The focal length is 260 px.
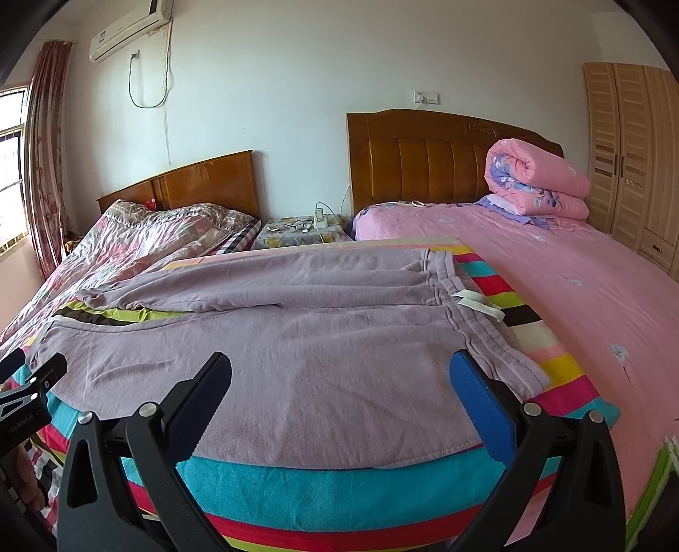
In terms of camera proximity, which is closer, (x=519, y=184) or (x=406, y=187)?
(x=519, y=184)

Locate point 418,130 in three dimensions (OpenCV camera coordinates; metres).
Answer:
(0.473, -0.935, 1.385)

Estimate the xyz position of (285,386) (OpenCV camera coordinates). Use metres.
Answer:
(-0.065, 0.121, 0.280)

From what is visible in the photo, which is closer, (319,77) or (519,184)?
(519,184)

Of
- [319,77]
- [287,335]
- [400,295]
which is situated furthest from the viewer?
[319,77]

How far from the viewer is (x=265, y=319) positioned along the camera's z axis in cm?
39.1

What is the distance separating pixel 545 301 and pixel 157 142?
7.679 ft

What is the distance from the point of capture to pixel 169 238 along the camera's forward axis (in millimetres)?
1234

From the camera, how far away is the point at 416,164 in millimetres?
1444

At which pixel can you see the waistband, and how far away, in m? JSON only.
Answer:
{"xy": [488, 336], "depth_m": 0.309}

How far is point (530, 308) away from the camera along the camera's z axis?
37.2 centimetres

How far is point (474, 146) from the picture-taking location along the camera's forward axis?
1410mm

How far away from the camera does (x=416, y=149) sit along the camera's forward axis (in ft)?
4.65

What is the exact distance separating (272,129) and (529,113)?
199.1 cm

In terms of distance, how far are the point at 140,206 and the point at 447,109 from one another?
90.29 inches

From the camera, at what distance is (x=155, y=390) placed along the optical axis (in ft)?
0.87

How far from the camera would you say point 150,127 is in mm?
1301

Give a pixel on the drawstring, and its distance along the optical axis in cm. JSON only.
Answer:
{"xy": [478, 304], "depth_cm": 34.4}

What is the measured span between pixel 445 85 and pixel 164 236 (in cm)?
205.8
